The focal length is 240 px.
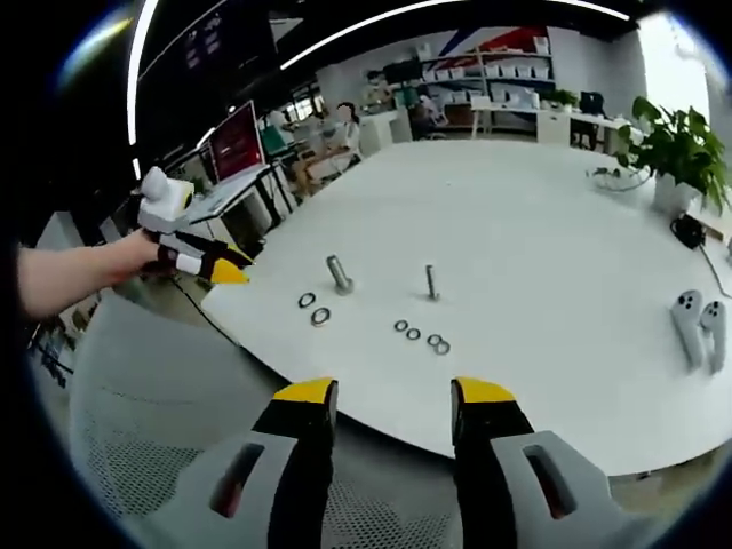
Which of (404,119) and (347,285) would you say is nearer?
(347,285)

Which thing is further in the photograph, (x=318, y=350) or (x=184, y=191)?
(x=318, y=350)

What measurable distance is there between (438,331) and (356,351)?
0.370 ft

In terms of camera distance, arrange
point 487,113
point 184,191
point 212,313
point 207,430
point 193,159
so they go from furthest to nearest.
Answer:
1. point 487,113
2. point 193,159
3. point 212,313
4. point 207,430
5. point 184,191

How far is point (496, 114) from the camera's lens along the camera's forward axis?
3.875 m

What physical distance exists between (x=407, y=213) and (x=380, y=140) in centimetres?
348.6

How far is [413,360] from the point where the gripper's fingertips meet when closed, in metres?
0.165

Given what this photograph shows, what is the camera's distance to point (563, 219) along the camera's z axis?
40.5 cm

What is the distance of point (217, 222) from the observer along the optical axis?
1.708 meters

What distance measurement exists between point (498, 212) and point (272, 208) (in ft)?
2.856

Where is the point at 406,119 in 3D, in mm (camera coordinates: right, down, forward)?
(378, -2713, 3608)

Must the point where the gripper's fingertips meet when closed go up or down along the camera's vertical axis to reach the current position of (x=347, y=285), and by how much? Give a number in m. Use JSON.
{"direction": "up", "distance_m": 0.038}

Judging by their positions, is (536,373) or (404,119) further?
(404,119)

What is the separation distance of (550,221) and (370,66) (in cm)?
580.3

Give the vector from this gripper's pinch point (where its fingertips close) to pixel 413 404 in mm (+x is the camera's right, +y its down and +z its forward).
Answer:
(20, 89, 113)

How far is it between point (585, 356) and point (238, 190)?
0.867m

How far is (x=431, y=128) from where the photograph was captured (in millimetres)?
3878

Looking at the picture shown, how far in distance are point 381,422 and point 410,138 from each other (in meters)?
4.413

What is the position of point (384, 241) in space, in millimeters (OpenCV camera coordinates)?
(0, -66, 489)

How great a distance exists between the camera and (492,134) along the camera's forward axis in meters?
3.866

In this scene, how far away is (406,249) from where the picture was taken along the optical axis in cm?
45.2

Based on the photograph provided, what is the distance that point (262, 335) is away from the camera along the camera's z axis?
1.233ft

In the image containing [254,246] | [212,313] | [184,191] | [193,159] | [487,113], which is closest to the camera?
[184,191]

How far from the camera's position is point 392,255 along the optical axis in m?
0.449

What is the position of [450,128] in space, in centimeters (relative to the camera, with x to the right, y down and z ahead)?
(138.4, -310.7, 435.7)

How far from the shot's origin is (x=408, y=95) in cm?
341.6

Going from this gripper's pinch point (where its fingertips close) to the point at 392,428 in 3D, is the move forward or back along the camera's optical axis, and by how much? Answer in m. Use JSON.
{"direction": "forward", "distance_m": 0.096}
